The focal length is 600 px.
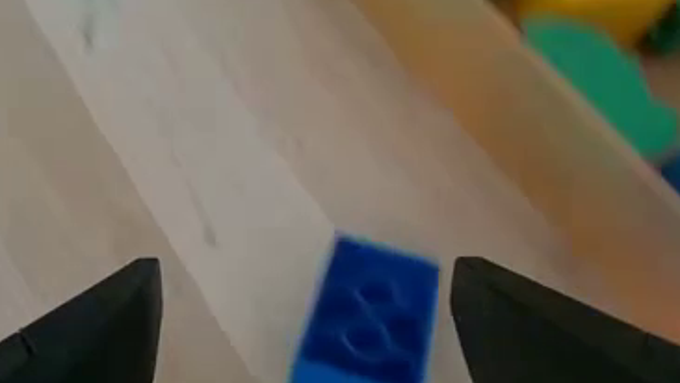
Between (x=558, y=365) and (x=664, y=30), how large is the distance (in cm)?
15.2

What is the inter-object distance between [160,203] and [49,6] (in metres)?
0.093

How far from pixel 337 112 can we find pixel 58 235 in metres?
0.102

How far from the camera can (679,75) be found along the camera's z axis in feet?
0.672

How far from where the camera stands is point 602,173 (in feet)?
0.473

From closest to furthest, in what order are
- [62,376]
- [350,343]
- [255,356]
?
[62,376] < [350,343] < [255,356]

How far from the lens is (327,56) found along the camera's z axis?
0.208m

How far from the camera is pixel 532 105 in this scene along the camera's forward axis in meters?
0.151

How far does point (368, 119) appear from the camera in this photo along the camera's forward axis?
202 mm

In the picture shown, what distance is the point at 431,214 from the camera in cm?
19.3

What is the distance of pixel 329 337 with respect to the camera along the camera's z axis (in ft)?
0.515

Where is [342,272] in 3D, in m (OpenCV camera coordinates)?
(0.000, 0.022, 0.170)

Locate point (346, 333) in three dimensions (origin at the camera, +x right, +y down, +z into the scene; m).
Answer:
(0.001, 0.036, 0.157)

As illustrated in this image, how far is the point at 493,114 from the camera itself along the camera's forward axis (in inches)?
6.85

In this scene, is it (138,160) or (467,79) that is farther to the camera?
(138,160)

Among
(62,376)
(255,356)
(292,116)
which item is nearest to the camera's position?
(62,376)

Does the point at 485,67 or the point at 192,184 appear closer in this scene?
the point at 485,67

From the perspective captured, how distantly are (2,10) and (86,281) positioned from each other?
114 millimetres

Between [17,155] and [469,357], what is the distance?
0.554 ft

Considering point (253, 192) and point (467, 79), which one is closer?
point (467, 79)

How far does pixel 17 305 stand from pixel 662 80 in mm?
219

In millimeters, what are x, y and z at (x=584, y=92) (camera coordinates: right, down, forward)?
(63, -26, 168)

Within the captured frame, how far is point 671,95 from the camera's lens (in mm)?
203
